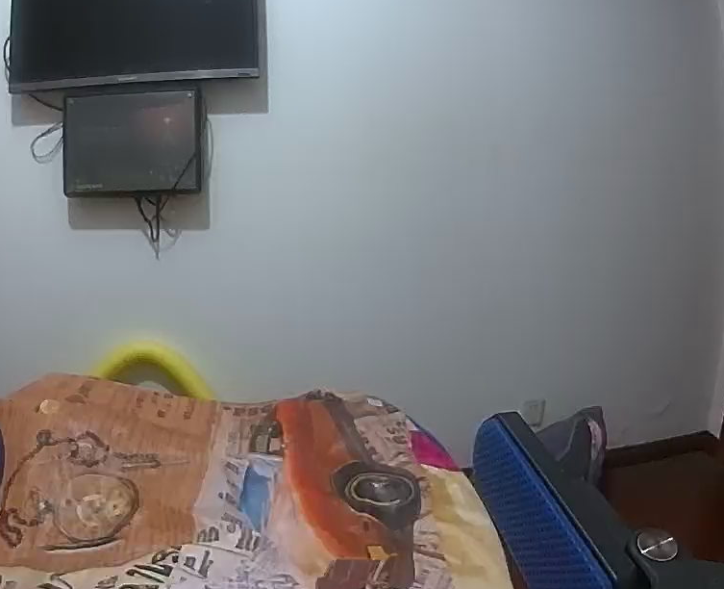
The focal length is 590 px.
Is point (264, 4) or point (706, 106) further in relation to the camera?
point (706, 106)

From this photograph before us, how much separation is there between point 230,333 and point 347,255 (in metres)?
0.395

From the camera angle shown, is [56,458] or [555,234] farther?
[555,234]

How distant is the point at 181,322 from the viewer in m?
1.617

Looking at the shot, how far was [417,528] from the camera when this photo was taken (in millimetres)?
818

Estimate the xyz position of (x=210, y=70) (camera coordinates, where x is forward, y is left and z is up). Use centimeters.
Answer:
(144.4, 38.3, 58.6)

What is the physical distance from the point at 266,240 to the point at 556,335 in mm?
949

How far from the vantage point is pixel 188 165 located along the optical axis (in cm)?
147.4

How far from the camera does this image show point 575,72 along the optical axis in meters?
1.676

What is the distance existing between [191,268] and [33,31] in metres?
0.814

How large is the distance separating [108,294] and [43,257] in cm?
22.1

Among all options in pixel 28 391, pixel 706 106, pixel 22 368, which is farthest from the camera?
pixel 706 106

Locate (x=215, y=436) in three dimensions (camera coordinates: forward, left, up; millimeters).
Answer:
(990, 246, -248)

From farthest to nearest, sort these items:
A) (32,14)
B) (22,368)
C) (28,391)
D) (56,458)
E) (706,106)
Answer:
(706,106), (22,368), (32,14), (28,391), (56,458)

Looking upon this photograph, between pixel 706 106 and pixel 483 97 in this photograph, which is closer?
pixel 483 97

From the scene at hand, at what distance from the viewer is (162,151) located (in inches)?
57.25

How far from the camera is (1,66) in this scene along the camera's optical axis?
1.394 metres

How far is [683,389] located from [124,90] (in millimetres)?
2112

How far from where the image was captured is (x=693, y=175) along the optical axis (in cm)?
180.8

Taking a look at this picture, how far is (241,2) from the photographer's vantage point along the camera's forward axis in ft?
4.675

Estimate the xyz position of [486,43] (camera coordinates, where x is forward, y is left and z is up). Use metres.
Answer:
(1.616, -0.391, 0.715)

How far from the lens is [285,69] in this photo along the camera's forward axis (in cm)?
153.8

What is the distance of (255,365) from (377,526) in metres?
0.931
